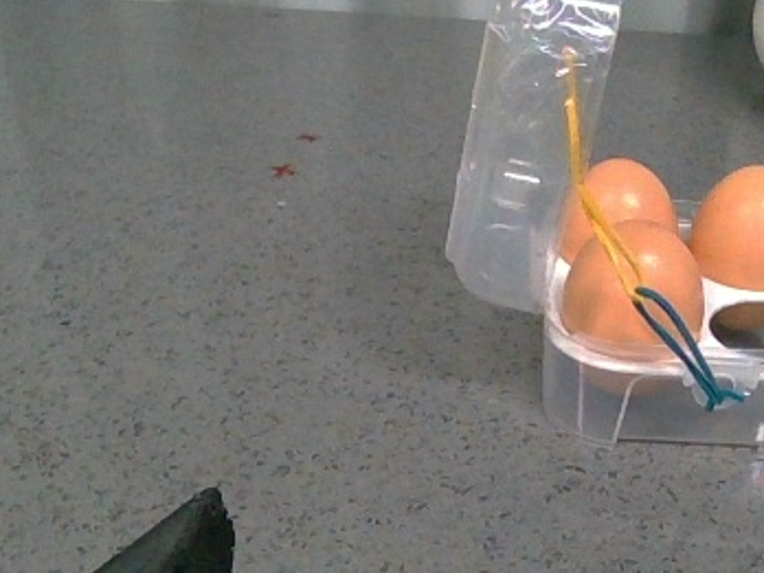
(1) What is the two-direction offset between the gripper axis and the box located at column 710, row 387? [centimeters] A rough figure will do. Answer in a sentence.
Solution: You'd move 5 cm right and 6 cm down.
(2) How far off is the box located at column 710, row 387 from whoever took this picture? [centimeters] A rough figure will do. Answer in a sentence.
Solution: It's about 24 cm away.
